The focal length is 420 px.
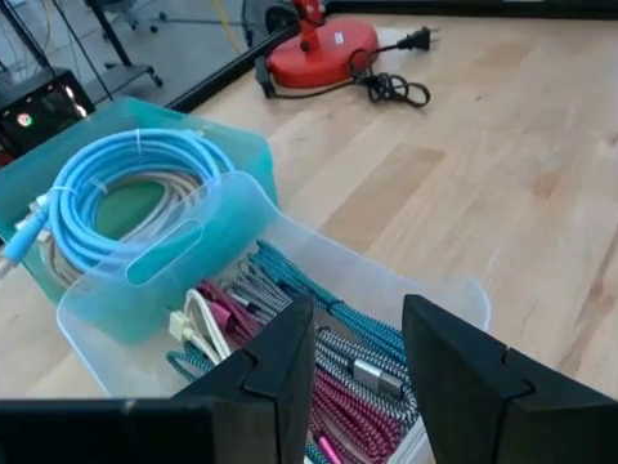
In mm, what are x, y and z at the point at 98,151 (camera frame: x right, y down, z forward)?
(-170, -65, 339)

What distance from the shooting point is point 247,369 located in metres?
0.067

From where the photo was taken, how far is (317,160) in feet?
1.357

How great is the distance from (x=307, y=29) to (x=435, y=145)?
0.822 ft

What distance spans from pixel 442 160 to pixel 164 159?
244mm

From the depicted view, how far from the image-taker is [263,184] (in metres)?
0.334

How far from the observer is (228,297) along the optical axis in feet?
0.925

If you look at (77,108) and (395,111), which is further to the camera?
(77,108)

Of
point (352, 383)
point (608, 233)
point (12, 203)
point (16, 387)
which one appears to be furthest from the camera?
point (12, 203)

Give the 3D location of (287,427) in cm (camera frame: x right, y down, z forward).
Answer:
(-0.4, 3.2, 6.9)

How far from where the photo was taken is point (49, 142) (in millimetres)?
441

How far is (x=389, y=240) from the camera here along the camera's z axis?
0.316m

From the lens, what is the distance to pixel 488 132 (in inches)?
14.88

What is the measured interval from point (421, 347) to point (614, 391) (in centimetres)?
18.4

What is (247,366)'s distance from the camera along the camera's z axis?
6.7 centimetres

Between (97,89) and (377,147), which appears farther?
(97,89)

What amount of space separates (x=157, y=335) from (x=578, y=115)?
397mm

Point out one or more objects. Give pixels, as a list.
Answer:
- braided cables (340, 374)
